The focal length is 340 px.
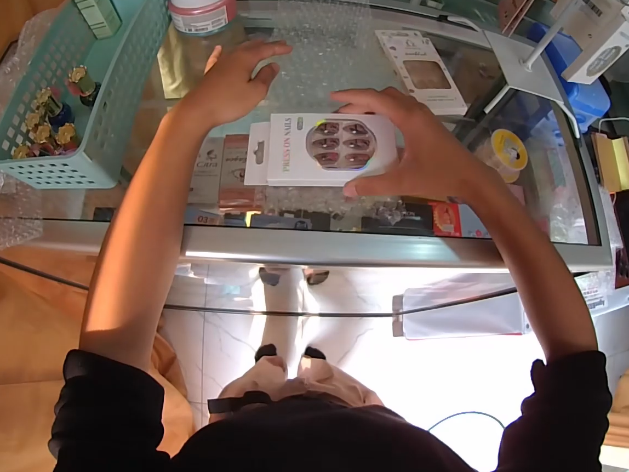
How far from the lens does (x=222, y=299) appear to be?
1.252 metres

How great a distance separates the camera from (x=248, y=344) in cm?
122.2

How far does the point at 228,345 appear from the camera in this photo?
121.2 centimetres

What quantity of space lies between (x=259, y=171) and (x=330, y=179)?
6.7cm

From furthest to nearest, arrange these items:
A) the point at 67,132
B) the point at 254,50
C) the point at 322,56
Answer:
the point at 322,56 > the point at 254,50 > the point at 67,132

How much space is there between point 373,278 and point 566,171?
94.1cm

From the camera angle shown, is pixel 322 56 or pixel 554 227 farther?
pixel 554 227

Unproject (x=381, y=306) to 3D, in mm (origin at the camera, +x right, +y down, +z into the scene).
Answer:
(272, 283, 1326)

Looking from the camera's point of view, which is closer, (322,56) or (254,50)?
(254,50)

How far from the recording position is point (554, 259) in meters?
0.240

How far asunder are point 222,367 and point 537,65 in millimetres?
1292

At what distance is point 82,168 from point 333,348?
1179mm

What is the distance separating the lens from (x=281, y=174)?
0.289 meters

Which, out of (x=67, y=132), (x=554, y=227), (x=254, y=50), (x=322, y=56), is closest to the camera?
(x=67, y=132)

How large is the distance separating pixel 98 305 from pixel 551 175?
0.654 m

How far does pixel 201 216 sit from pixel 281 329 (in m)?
1.003

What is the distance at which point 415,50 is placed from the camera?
356 millimetres

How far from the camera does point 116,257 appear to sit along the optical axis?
8.74 inches

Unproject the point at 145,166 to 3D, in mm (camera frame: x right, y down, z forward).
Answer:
(-135, -56, 243)

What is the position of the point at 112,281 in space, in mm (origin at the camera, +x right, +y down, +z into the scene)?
(-150, 34, 218)

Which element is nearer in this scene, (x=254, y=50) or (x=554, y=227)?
(x=254, y=50)

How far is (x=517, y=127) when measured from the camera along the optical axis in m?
0.547

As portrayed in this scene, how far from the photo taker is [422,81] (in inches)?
13.76
